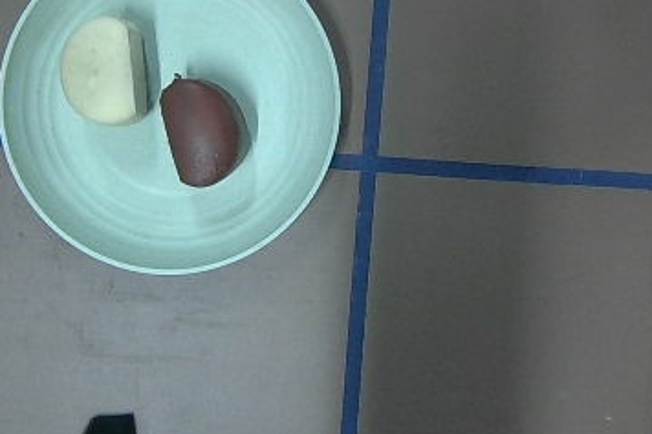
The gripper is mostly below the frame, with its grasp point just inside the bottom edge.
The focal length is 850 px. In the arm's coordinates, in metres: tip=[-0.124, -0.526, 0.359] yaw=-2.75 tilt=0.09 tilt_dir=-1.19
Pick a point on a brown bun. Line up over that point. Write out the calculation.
Brown bun: pixel (206, 132)
Where the gripper would land: (346, 212)
Error right in the picture ≈ -0.079 m
Error up in the picture ≈ 0.051 m
Picture right, in the arm's axes = (cos(yaw), sin(yaw)) = (cos(-2.75), sin(-2.75)) = (-0.924, -0.382)
Picture up, in the arm's axes = (-sin(yaw), cos(yaw)) = (0.382, -0.924)
Move = error right * picture right + error up * picture up = -0.079 * (-0.924, -0.382) + 0.051 * (0.382, -0.924) = (0.092, -0.017) m
New position = tip + move = (-0.124, -0.526) + (0.092, -0.017) = (-0.032, -0.543) m
Length of the move = sqrt(0.092^2 + (-0.017)^2) = 0.094 m
Lined up to begin with (within 0.02 m)? 0.094 >= 0.02, so no
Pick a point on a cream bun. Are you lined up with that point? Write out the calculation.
Cream bun: pixel (107, 68)
Where the gripper would land: (346, 212)
Error right in the picture ≈ -0.136 m
Error up in the picture ≈ 0.087 m
Picture right, in the arm's axes = (cos(yaw), sin(yaw)) = (cos(-2.75), sin(-2.75)) = (-0.924, -0.382)
Picture up, in the arm's axes = (-sin(yaw), cos(yaw)) = (0.382, -0.924)
Move = error right * picture right + error up * picture up = -0.136 * (-0.924, -0.382) + 0.087 * (0.382, -0.924) = (0.159, -0.028) m
New position = tip + move = (-0.124, -0.526) + (0.159, -0.028) = (0.035, -0.554) m
Length of the move = sqrt(0.159^2 + (-0.028)^2) = 0.161 m
Lined up (within 0.02 m)? 0.161 >= 0.02, so no
